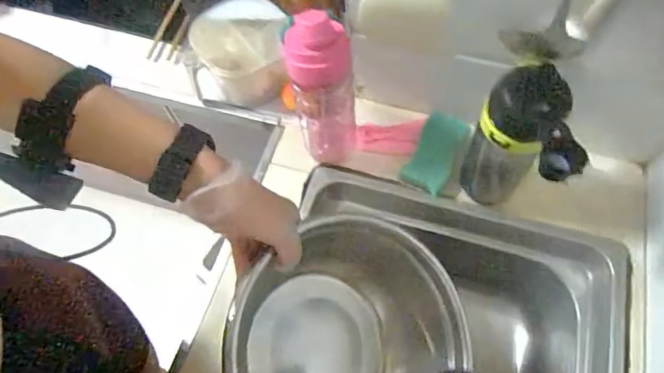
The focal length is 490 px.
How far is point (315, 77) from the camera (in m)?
0.58
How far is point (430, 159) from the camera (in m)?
0.69
